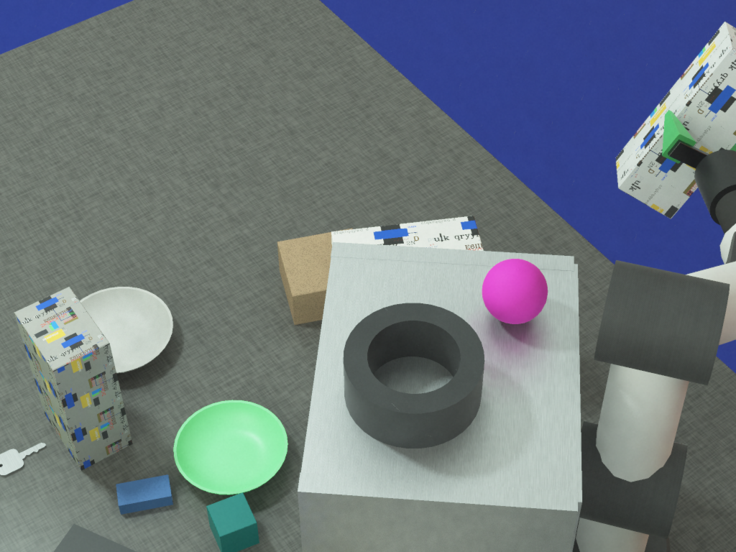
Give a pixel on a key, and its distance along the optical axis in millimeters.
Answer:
[16,459], 1498 millimeters

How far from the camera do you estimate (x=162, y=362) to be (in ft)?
5.215

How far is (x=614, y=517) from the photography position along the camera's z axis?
1.283 metres

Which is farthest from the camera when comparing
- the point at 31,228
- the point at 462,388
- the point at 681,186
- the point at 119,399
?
the point at 31,228

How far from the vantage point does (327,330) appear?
121.6 centimetres

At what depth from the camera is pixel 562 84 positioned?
318.5 cm

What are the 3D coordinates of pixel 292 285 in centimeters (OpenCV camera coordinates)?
(-8.7, 1.1, 159.7)

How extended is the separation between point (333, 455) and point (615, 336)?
0.258 m

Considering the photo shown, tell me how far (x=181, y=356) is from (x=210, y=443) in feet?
0.431

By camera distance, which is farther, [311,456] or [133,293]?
[133,293]

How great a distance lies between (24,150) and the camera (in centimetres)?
182.5

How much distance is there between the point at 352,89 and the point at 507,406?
837mm

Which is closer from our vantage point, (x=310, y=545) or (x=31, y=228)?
(x=310, y=545)

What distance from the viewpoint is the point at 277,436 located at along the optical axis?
149.9cm

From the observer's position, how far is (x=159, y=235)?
67.81 inches

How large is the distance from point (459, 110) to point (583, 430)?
1902 millimetres

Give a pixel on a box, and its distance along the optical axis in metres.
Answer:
(698, 115), 1.515 metres

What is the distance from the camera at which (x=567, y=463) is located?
112.3 centimetres

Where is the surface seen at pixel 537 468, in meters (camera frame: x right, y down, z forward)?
(0.136, 0.154, 1.120)
